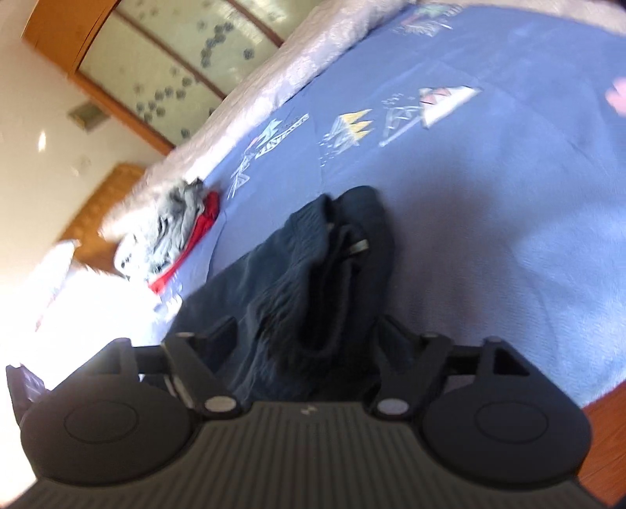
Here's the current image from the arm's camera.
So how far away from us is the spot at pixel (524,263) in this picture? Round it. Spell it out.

fourteen centimetres

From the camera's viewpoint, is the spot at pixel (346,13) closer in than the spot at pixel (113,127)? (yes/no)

yes

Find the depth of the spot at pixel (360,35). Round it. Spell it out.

sixty-eight centimetres

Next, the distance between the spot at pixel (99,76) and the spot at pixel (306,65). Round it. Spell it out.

two hundred twenty-seven centimetres

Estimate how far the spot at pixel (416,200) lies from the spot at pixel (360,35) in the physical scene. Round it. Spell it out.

seventy-four centimetres

